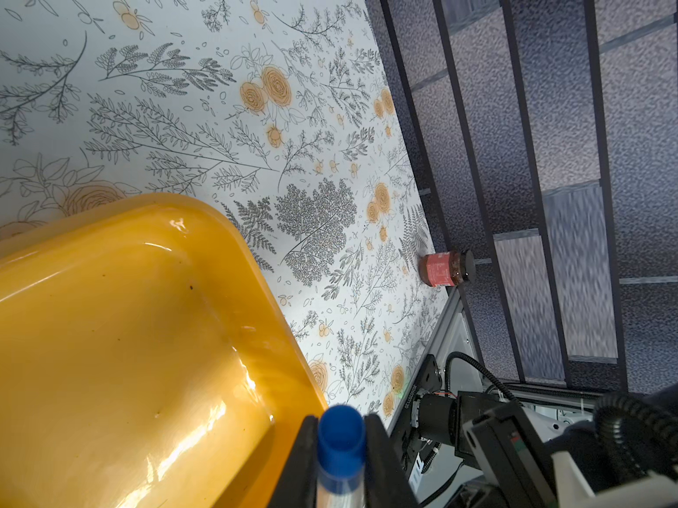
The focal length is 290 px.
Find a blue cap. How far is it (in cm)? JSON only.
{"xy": [340, 424], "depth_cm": 8.2}
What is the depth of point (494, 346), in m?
0.71
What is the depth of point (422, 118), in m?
0.57
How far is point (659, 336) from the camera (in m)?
0.52
